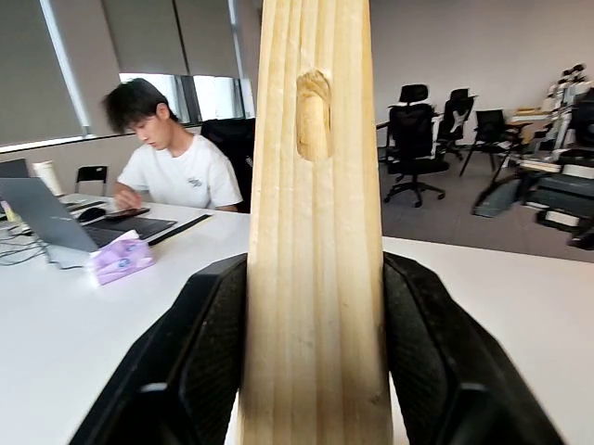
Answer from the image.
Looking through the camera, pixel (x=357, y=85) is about 9.3 centimetres away.
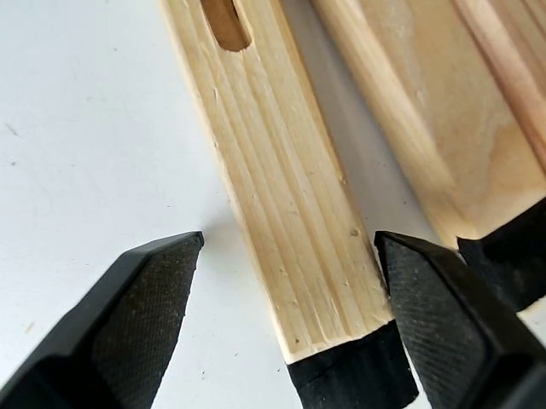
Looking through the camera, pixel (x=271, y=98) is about 9.4 centimetres away.
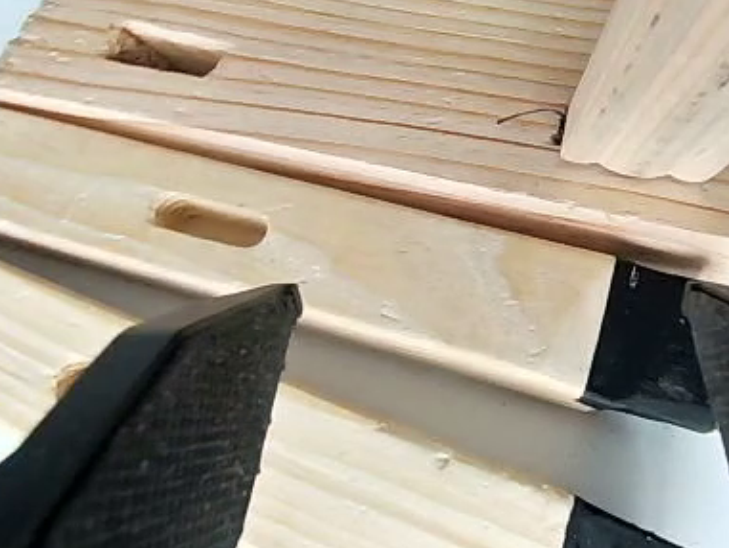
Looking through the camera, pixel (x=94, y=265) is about 17.5 centimetres away.
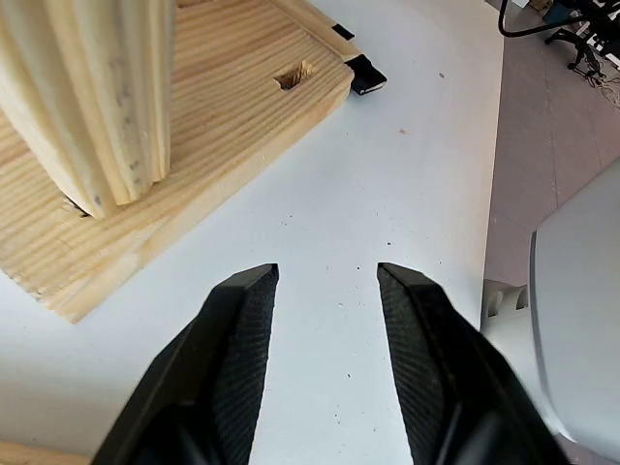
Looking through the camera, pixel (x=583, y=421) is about 12.5 centimetres away.
